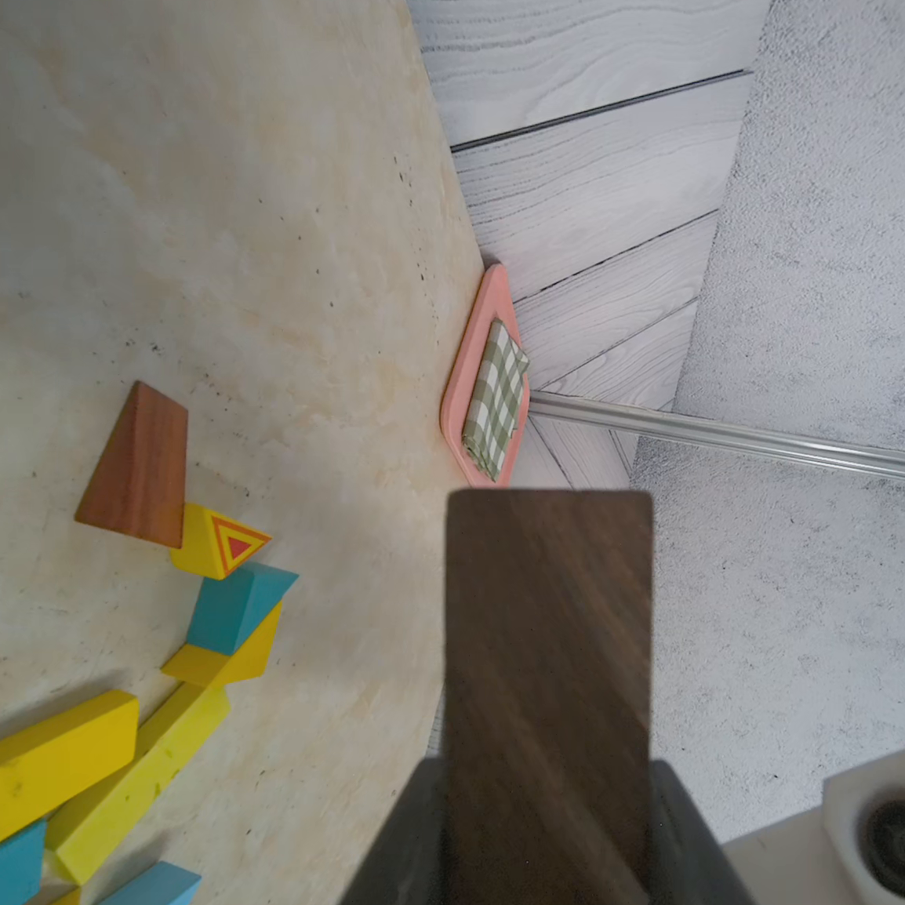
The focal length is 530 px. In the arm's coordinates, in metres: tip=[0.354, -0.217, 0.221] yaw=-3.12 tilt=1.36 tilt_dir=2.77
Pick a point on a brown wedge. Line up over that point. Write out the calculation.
Brown wedge: pixel (547, 668)
Where the gripper would land: left of the image
Gap right in the image ≈ 0.008 m
Gap up in the image ≈ 0.027 m
Image right, in the arm's axes = (cos(yaw), sin(yaw)) = (cos(-3.12), sin(-3.12)) = (-1.000, -0.022)
Image up, in the arm's axes = (-sin(yaw), cos(yaw)) = (0.022, -1.000)
Move = gap right · image right + gap up · image up = 0.008 · (-1.000, -0.022) + 0.027 · (0.022, -1.000) = (-0.007, -0.027) m
Goal = tip + move = (0.354, -0.217) + (-0.007, -0.027) = (0.347, -0.244) m
Distance to move = √((-0.007)² + (-0.027)²) = 0.028 m
Lined up before the move (within 0.02 m)? 0.028 ≥ 0.02, so no
